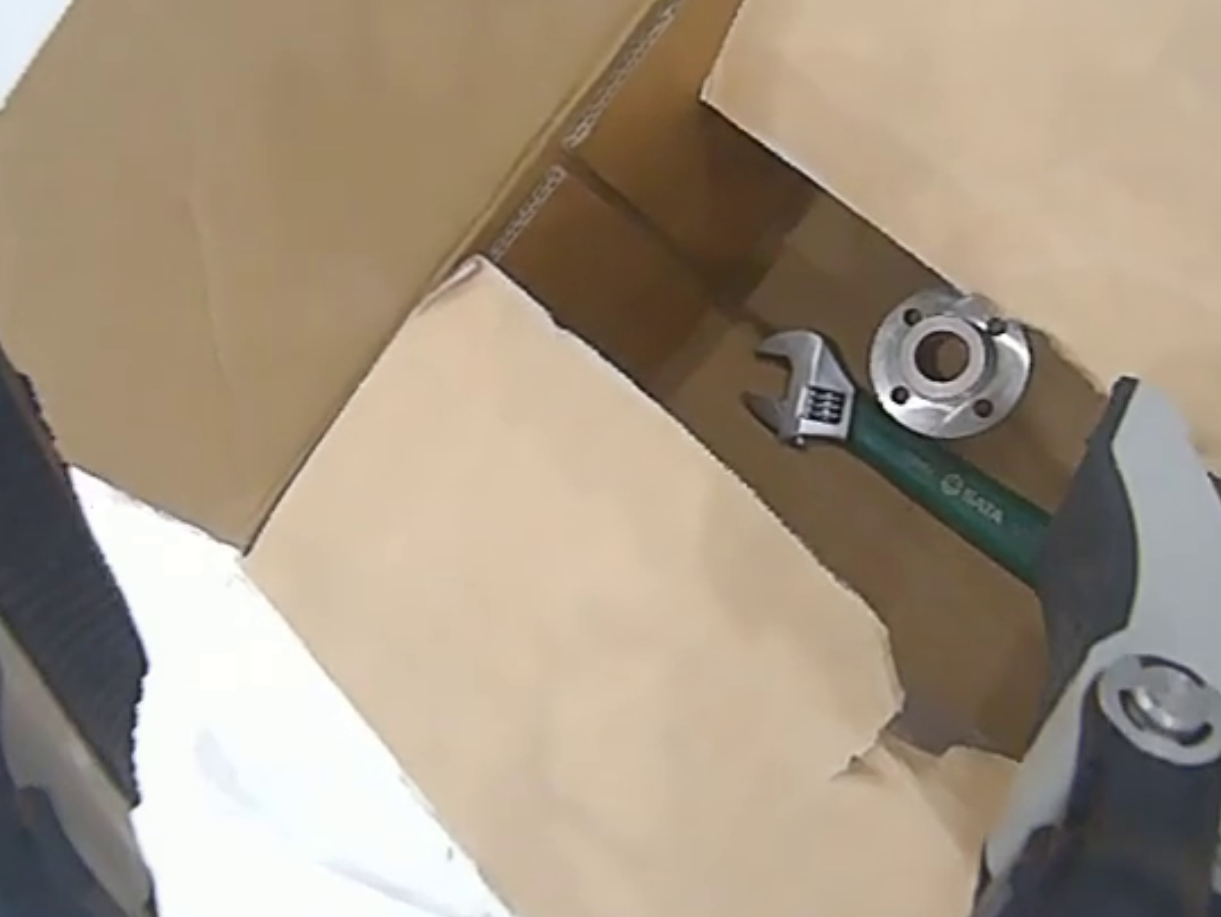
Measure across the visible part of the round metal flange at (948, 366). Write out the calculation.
Actual size ~ 5.4 cm
Opposite edges: (879, 332), (1017, 401)
Size in pixels = sqrt((1017 - 879)**2 + (401 - 332)**2) = 154 px
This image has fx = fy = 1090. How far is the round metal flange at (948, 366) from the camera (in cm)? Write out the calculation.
Depth = focal length * actual size / size in pixels = 1090 * 5.4 / 154 = 38.2 cm
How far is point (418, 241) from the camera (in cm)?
31.2
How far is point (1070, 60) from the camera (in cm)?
27.0
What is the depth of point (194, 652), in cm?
51.5
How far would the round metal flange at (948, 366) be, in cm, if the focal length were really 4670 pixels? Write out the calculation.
Depth = focal length * actual size / size in pixels = 4670 * 5.4 / 154 = 163.8 cm
